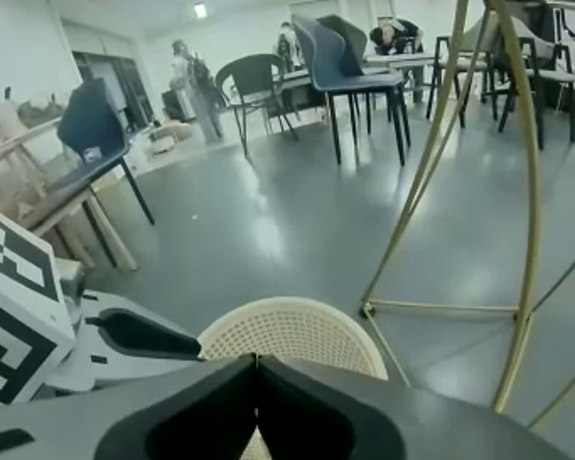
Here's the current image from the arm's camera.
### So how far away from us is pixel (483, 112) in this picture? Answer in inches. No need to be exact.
approximately 77 in

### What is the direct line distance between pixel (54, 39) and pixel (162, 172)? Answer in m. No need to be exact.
approximately 2.41 m

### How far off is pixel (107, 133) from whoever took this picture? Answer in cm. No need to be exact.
approximately 111 cm

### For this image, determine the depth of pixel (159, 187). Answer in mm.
approximately 1851 mm

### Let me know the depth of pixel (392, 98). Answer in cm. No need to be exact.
approximately 114 cm

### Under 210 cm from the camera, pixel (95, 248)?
yes

